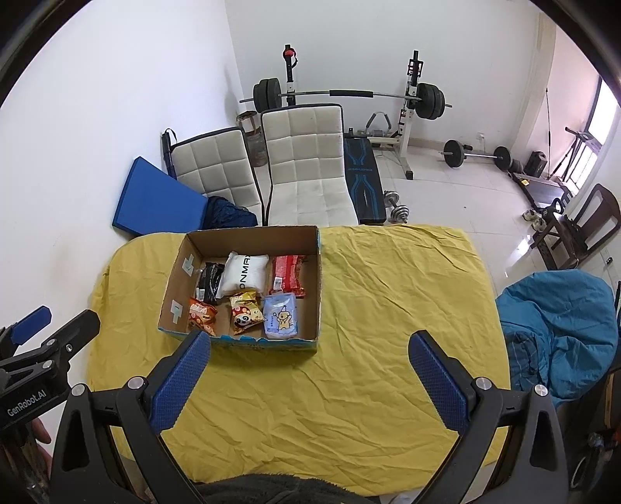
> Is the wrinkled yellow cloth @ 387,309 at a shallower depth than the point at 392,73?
yes
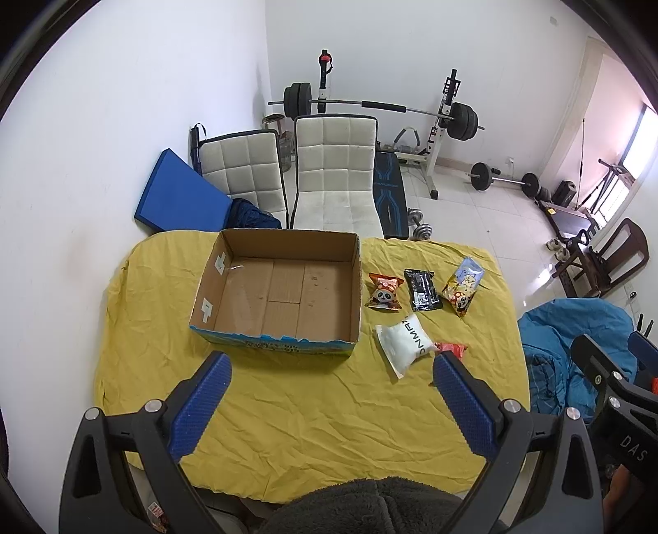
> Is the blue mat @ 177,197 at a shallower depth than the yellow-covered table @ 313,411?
no
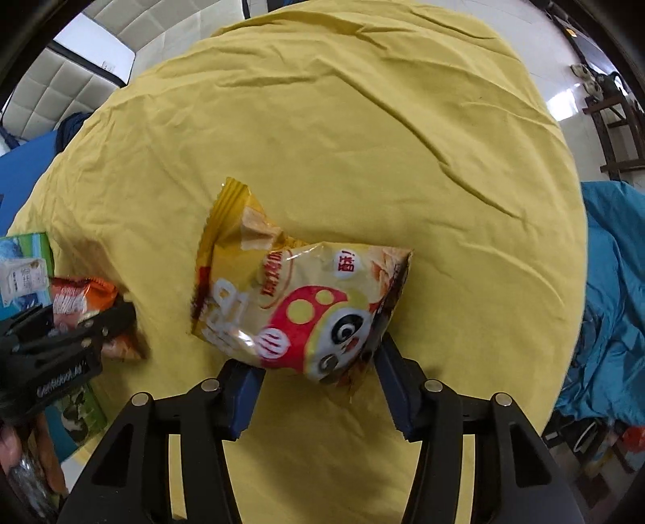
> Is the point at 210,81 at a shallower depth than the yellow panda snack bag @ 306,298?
no
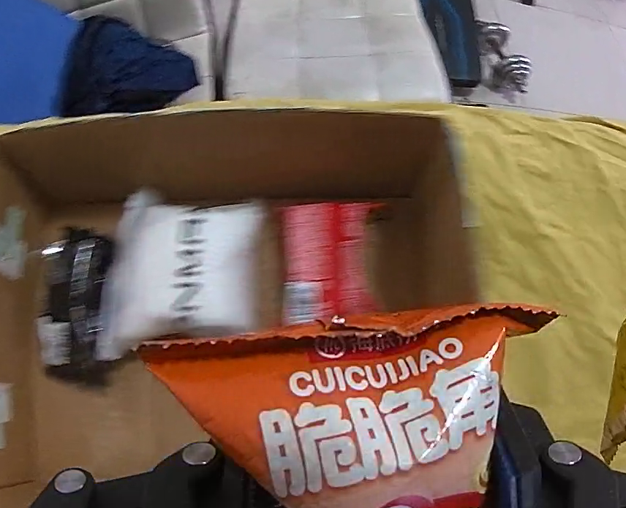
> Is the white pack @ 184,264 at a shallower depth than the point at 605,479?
no
